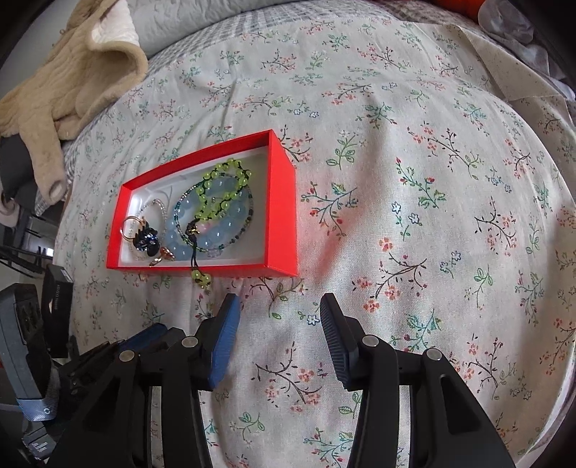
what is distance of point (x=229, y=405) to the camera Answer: 146mm
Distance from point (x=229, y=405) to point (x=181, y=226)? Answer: 153mm
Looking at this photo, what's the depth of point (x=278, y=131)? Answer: 207mm
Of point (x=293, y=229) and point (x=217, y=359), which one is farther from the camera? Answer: Point (x=293, y=229)
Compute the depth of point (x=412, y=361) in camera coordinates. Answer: 67mm
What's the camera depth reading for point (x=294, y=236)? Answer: 166mm
